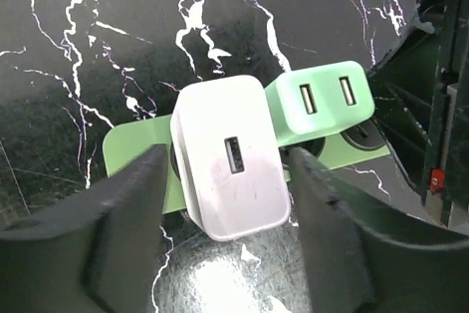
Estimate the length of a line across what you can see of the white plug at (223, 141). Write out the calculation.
Actual span ≈ 5.2 cm
Opposite edges: (210, 81), (245, 234)
Apparent span = sqrt((245 - 210)^2 + (234 - 81)^2) = 157 px
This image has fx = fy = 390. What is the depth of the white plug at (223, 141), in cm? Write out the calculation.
Depth = focal length * actual span / apparent span = 390 * 5.2 / 157 = 12.9 cm
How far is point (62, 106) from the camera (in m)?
0.206
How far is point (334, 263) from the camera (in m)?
0.078
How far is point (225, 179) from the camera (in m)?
0.128
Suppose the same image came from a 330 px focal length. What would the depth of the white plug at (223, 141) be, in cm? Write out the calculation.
Depth = focal length * actual span / apparent span = 330 * 5.2 / 157 = 10.9 cm
